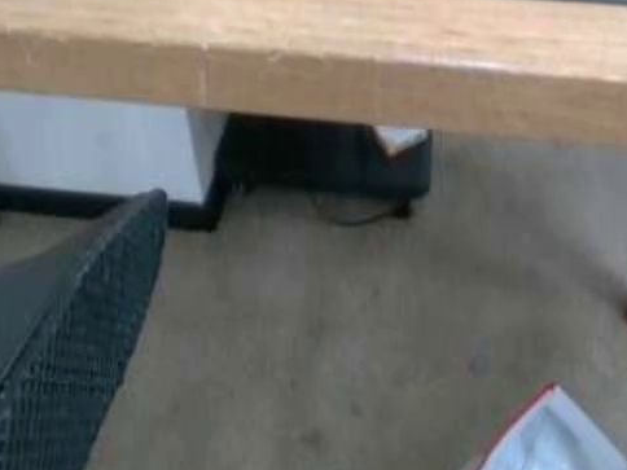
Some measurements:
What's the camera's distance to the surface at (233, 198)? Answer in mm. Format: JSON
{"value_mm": 1271}

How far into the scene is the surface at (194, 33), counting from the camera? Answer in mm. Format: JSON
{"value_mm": 220}

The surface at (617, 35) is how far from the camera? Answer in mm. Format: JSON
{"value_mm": 198}

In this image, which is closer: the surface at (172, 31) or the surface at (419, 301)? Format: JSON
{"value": "surface at (172, 31)"}

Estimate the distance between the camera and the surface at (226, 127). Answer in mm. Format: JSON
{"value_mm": 1277}

